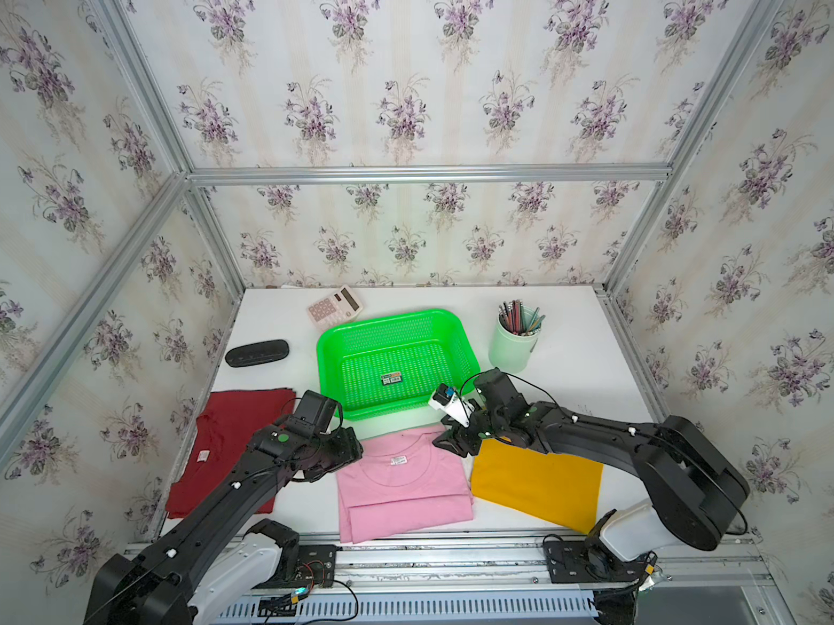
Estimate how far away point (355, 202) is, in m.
1.060
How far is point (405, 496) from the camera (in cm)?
82.1
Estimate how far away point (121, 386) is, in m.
0.779
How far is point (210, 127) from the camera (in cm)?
89.9
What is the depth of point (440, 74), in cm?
83.0
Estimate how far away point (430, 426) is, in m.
0.927
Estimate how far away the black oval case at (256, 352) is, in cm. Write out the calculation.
Edge pixels: (225, 359), (288, 346)
Physical span ≈ 16.5 cm
Span in pixels = √((288 - 225)² + (359 - 346)²) = 64 px
Focal length ≈ 390 px
Distance from the camera = focal length · physical span / span in pixels = 390 · 16.5 / 64 = 100.5 cm
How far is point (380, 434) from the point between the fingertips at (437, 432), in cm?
14.4
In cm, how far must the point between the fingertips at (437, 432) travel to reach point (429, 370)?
21.2
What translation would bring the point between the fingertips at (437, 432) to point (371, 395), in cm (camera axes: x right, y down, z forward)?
-15.8, -5.6, 13.1
